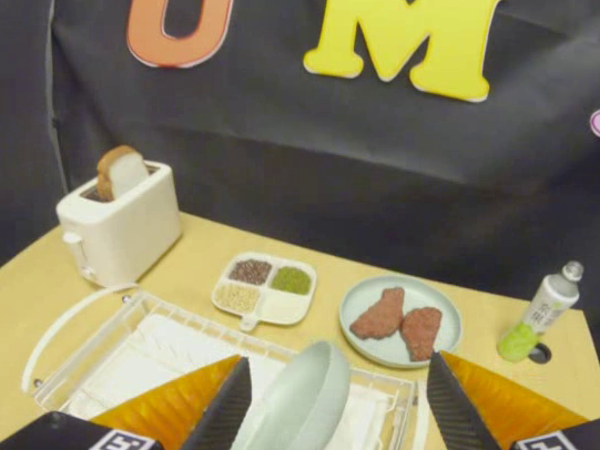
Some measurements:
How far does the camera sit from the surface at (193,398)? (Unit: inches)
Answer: About 4.3 in
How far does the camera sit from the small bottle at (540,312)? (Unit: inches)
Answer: About 16.3 in
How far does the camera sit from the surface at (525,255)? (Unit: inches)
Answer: About 27.2 in
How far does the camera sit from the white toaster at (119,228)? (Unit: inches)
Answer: About 20.1 in
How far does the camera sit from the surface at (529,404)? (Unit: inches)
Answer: About 3.3 in
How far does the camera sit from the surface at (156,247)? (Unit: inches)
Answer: About 24.8 in
